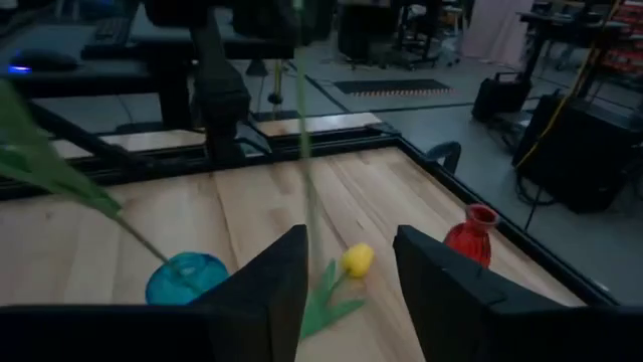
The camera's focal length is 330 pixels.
Input: Suppose a bug flipped the camera feed horizontally. Would the red vase at (467,236) then show up to the left or right of the yellow tulip at (358,255)?
Output: left
Input: If this photo were flipped vertically, which side would the red vase at (467,236) be on, right or left?
Output: right
